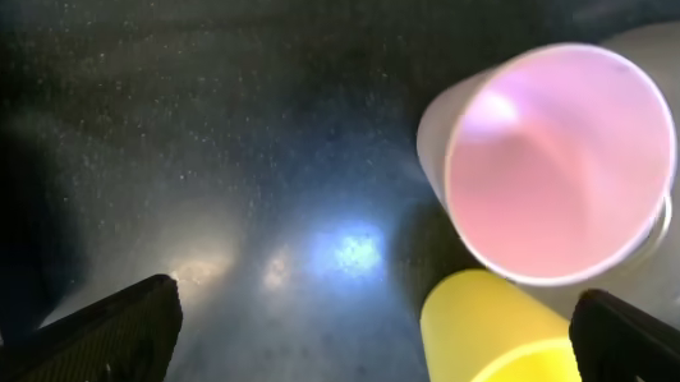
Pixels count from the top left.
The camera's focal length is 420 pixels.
Between the point at column 428, row 124 and the point at column 675, row 222, the one that lies farther from the camera is the point at column 675, row 222.
Taking depth into account, the point at column 104, row 276 and the point at column 675, row 222 are 323 millimeters apart.
The estimated depth of the point at column 451, row 24 from the camera is 204 millimeters.
Looking through the camera, the point at column 104, row 276 is about 215 millimeters away.
In this image, the depth of the point at column 642, row 10 is roughly 212 millimeters.
The point at column 391, row 67 is at a depth of 206 millimeters.
Measured from the camera, the point at column 55, row 109 is 196 millimeters away.
The segment joining the point at column 391, row 67 and the point at column 428, row 124 has a length of 36 millimeters.
